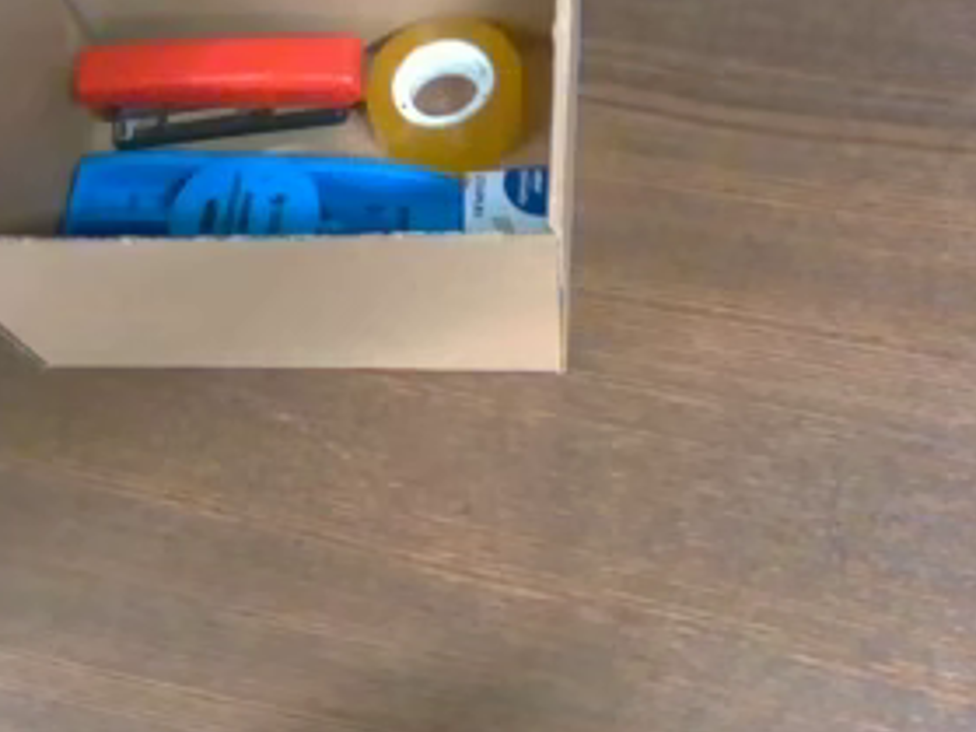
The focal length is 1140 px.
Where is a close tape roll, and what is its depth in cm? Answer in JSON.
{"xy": [446, 89], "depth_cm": 41.9}
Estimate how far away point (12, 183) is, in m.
0.39
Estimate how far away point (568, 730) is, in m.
0.36
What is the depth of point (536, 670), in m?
0.37
